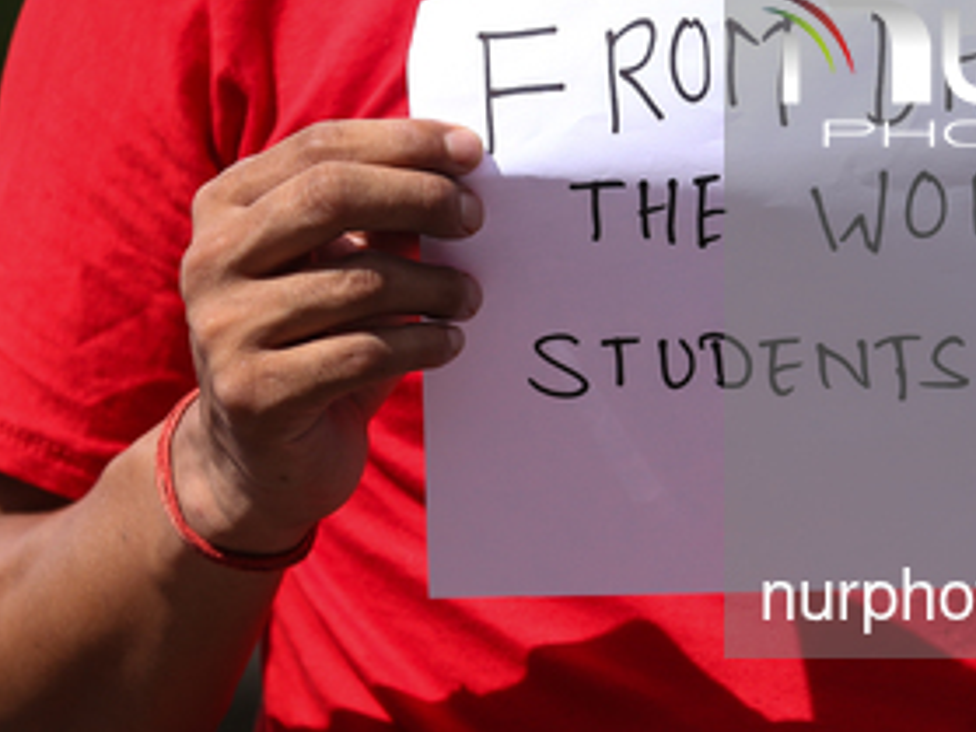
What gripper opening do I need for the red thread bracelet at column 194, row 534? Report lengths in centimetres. Something like 5.2 cm.
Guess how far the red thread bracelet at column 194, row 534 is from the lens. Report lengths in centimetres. Roughly 86.1 cm from the viewpoint.
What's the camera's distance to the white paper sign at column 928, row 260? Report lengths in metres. Approximately 0.886 m.
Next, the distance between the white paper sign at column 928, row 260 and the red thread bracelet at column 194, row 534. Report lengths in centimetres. Best guess: 23.1 cm.
